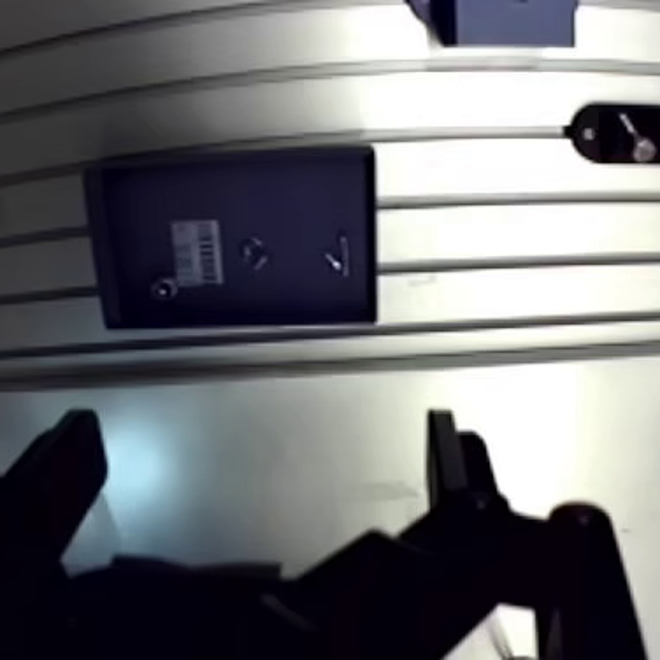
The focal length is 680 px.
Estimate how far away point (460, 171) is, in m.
0.473
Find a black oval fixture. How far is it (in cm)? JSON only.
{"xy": [624, 134], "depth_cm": 43.9}
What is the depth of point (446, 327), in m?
0.529
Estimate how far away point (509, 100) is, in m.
0.452
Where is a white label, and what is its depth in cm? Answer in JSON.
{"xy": [193, 232], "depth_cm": 48.1}
